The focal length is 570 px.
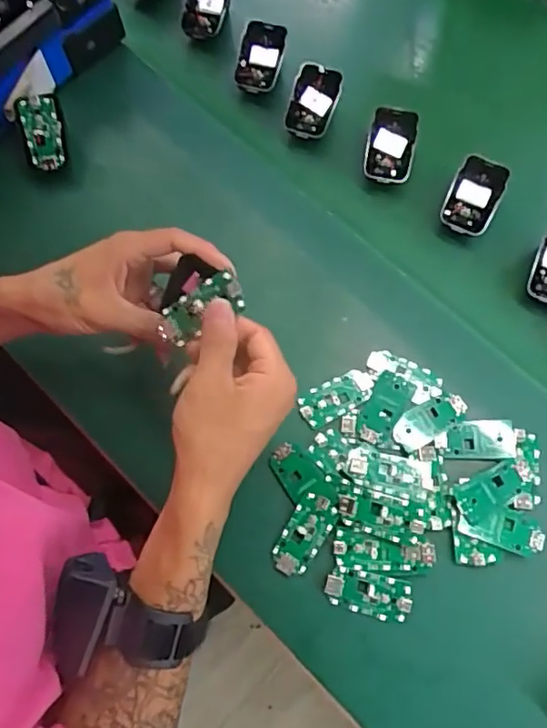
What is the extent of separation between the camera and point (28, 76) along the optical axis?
1.825 feet

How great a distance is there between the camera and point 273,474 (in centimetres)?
46.3

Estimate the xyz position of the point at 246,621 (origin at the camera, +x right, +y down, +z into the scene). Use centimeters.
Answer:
(-5.0, 48.2, 106.9)

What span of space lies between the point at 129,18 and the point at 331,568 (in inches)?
24.06

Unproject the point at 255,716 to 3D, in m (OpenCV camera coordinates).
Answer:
(-0.032, 0.644, 1.043)

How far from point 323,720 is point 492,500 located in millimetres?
800

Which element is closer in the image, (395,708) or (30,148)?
(395,708)

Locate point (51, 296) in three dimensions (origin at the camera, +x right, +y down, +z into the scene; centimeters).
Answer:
(-15.2, -4.6, 39.2)

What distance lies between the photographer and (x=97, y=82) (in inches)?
23.43

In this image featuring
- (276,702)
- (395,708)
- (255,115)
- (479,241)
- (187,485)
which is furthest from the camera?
(276,702)

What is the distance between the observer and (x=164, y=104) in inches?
23.39

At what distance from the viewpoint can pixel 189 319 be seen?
38.6cm

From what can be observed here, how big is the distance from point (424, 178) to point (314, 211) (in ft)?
0.37

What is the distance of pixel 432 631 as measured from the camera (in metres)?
0.43

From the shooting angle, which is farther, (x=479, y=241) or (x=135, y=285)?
(x=479, y=241)

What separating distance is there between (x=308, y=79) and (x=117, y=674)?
0.53m

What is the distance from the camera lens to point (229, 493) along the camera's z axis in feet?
1.15

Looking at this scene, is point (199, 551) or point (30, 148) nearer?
point (199, 551)

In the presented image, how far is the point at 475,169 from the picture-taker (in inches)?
20.43

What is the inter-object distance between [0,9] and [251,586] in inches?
22.63

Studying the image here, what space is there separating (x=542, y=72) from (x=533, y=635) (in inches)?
24.16

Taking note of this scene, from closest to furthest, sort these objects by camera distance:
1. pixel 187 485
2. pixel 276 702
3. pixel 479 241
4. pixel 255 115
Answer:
1. pixel 187 485
2. pixel 479 241
3. pixel 255 115
4. pixel 276 702

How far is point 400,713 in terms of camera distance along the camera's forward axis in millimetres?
418
